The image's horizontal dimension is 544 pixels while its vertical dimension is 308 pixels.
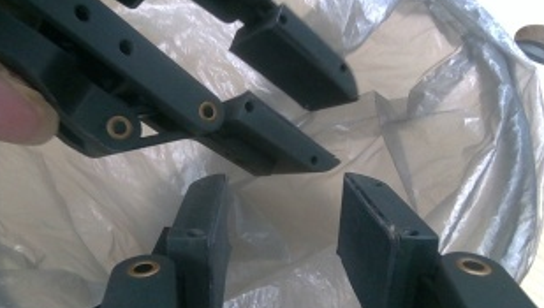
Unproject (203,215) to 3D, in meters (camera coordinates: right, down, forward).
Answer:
(-0.014, 0.013, 0.079)

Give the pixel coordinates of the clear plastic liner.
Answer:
(448,124)

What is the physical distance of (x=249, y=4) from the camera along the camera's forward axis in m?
0.125

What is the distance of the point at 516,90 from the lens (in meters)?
0.117

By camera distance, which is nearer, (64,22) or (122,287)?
(122,287)

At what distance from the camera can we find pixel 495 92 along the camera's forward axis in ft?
0.390

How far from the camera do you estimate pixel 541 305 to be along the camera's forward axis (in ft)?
0.785

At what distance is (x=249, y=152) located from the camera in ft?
0.401

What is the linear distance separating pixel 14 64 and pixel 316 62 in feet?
0.294

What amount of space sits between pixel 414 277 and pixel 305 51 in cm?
8.5

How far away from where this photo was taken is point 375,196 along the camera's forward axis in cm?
8.3

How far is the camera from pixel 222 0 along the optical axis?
0.126 meters

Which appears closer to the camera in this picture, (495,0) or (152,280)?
(152,280)

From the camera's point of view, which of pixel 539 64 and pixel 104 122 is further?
pixel 539 64

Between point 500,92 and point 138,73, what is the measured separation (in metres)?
0.102

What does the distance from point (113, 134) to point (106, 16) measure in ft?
0.090

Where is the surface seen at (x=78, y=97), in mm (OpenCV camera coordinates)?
(-44, -13, 84)

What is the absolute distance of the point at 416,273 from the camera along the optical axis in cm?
6.9
